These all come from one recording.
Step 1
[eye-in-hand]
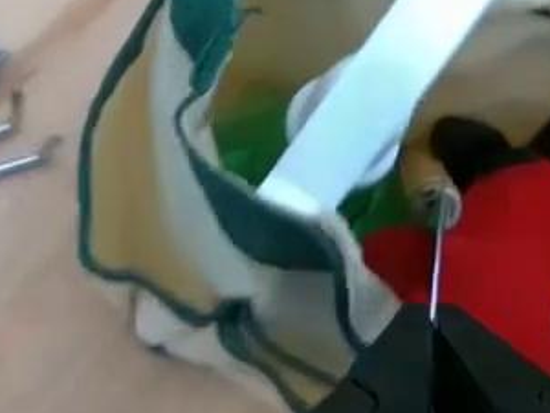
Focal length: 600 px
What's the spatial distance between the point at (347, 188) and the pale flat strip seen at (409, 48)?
approx. 2.9cm
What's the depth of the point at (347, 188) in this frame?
approx. 10.7cm
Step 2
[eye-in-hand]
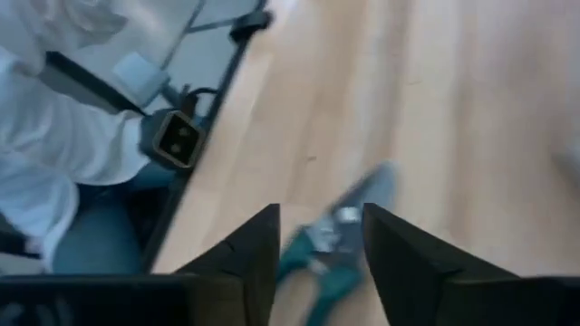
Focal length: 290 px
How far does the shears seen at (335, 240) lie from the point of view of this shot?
approx. 18.4cm
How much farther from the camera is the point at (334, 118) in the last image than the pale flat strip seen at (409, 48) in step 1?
14.1cm
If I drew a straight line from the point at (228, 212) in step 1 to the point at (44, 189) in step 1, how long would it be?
approx. 13.9cm
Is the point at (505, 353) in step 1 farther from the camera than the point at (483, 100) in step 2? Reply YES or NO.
NO
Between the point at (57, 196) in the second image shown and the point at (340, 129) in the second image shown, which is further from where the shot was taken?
the point at (57, 196) in the second image shown
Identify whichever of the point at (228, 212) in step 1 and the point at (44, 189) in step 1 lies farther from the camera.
the point at (44, 189) in step 1
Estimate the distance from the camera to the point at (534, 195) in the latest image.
approx. 16.6cm
